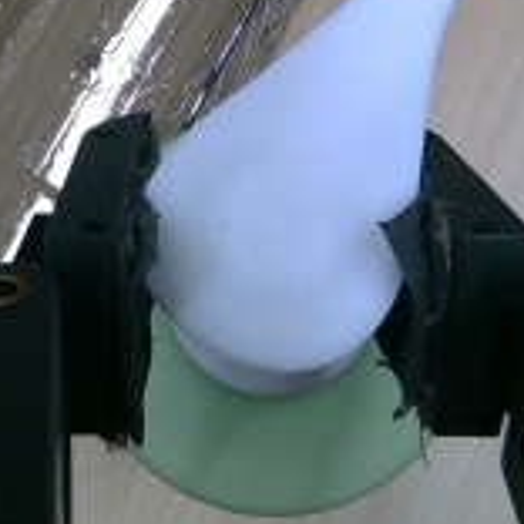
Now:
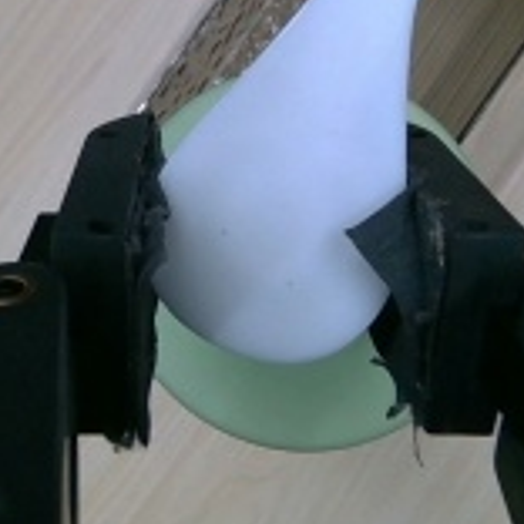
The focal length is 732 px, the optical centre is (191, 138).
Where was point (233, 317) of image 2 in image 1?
moved
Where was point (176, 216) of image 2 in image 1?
moved
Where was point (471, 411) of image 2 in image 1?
on the gripper
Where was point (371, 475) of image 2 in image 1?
out of view
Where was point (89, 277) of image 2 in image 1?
on the gripper
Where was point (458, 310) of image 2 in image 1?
on the gripper
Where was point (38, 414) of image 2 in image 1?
on the gripper
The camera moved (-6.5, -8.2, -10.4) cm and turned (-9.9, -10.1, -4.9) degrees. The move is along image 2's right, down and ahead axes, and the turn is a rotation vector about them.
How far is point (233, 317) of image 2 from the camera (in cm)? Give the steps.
In image 1: it moved, so can't triangulate
Estimated depth ≈ 10.0 cm
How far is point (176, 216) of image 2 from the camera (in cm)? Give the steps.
In image 1: it moved, so can't triangulate
Estimated depth ≈ 10.1 cm
